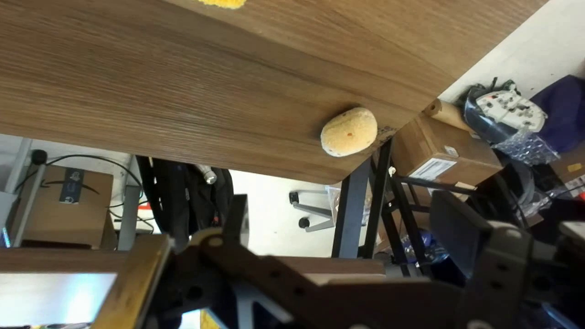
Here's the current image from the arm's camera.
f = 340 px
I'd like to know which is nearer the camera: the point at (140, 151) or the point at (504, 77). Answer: the point at (140, 151)
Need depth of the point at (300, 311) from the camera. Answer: approximately 3.0 in
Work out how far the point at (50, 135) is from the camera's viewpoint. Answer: approximately 11.5 in
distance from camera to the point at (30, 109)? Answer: approximately 10.4 in
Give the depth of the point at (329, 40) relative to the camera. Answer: approximately 9.5 in
